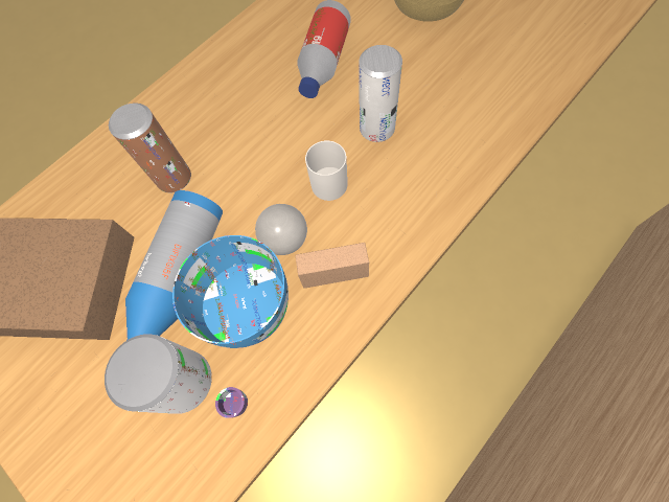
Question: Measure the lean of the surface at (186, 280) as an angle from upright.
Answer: 3°

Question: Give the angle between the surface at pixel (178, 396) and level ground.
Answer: 90°

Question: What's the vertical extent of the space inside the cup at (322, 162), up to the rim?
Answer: 60 mm

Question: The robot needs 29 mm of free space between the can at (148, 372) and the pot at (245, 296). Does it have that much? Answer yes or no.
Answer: No

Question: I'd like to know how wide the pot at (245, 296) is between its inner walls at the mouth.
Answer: 125 mm

